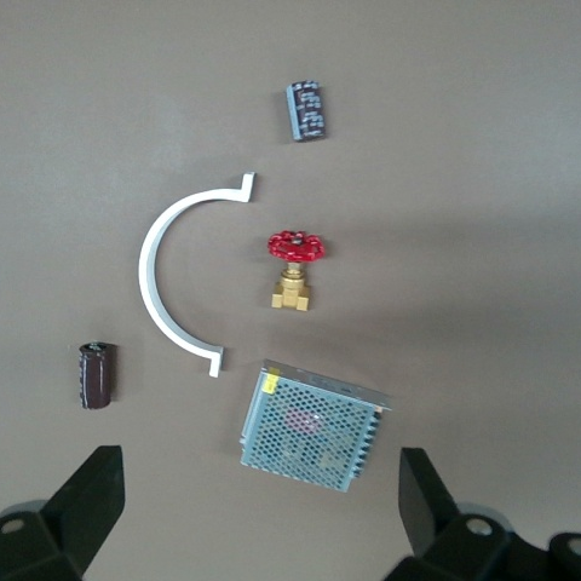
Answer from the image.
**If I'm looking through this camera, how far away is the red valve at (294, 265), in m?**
0.435 m.

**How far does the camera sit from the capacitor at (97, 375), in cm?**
46.5 cm.

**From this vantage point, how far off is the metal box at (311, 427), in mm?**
459 mm.

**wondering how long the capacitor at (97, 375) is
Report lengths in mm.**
67 mm.

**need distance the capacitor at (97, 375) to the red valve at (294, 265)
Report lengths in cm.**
22.5 cm.

